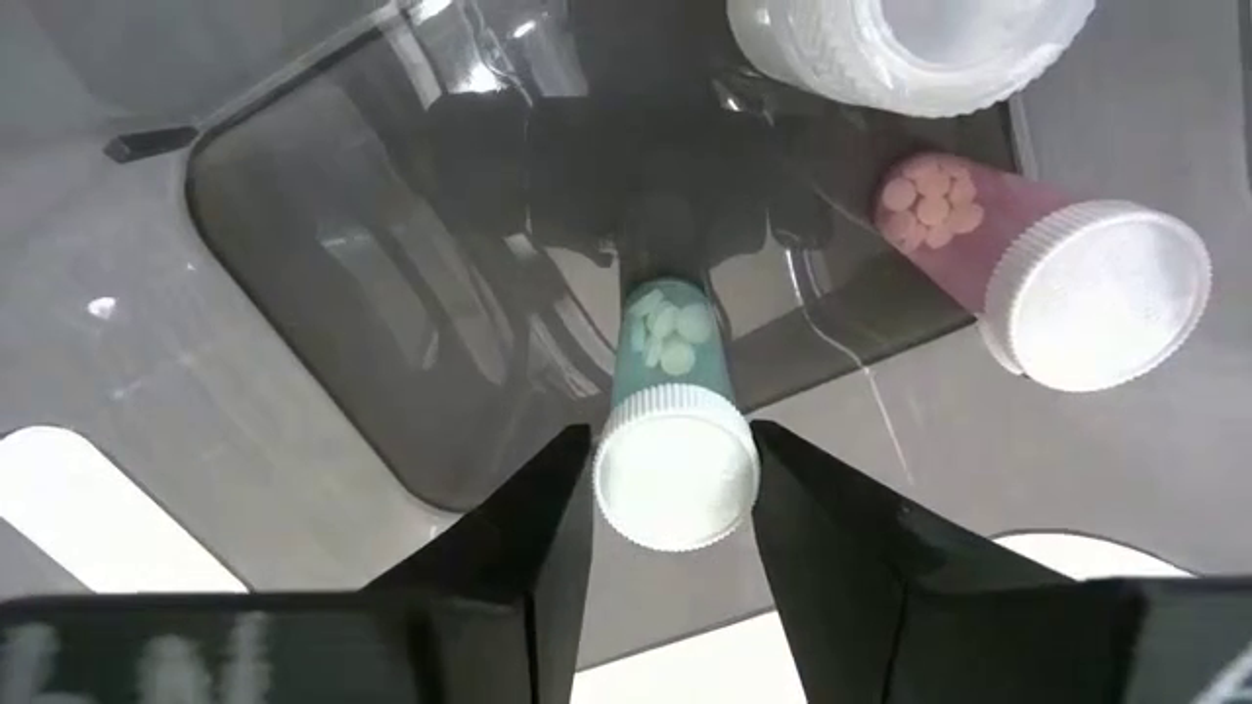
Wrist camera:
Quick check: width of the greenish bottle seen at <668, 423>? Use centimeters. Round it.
Around 2 cm across.
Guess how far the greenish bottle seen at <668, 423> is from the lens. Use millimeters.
Approximately 92 mm.
